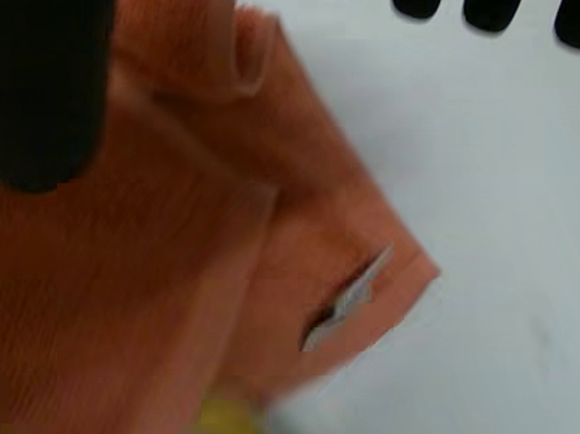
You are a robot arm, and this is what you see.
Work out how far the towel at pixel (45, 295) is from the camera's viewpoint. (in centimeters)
19.2 cm

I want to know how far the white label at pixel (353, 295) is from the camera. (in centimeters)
26.5 cm

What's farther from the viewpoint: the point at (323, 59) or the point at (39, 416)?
The point at (323, 59)

